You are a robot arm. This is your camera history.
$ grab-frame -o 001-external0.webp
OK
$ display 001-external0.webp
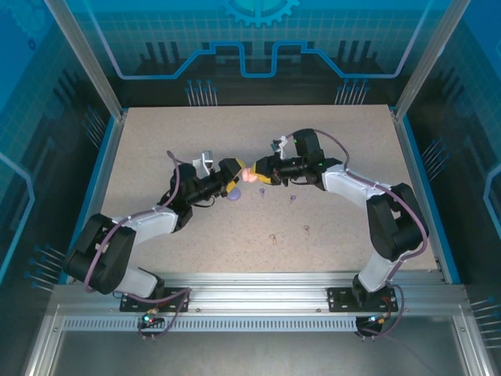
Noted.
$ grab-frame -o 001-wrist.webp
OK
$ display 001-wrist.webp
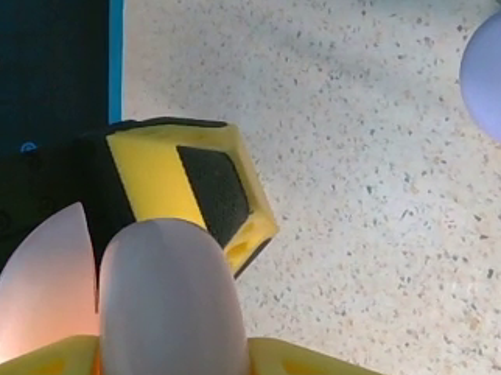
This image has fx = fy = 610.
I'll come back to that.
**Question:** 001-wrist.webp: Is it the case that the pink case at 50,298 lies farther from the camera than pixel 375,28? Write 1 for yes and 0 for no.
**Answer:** 0

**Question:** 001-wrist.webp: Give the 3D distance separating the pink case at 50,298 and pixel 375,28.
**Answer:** Close to 210 millimeters.

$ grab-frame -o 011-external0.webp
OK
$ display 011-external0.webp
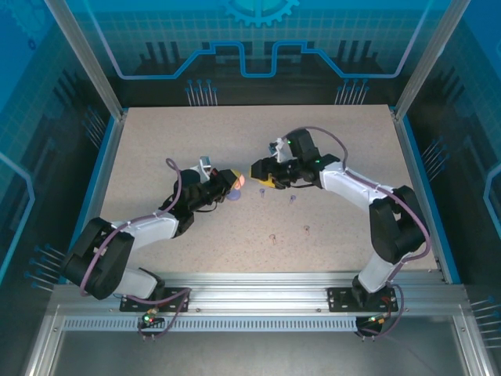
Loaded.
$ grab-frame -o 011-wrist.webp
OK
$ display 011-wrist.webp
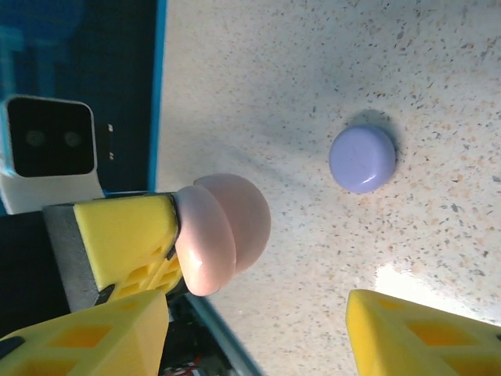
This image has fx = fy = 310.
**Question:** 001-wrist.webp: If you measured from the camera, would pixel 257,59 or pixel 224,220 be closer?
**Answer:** It's pixel 224,220.

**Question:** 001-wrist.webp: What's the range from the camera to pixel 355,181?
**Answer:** The camera is 320 millimeters from pixel 355,181.

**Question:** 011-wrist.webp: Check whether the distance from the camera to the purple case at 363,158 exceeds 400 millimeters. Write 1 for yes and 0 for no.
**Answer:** 0

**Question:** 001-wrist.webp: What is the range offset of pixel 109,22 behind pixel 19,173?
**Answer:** Approximately 505 millimeters.

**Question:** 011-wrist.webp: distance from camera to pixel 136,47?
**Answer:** Roughly 596 millimeters.

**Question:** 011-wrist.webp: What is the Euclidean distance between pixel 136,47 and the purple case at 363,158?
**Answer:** I'd say 556 millimeters.

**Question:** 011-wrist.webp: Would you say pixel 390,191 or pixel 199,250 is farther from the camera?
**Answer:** Pixel 390,191, it's more distant.

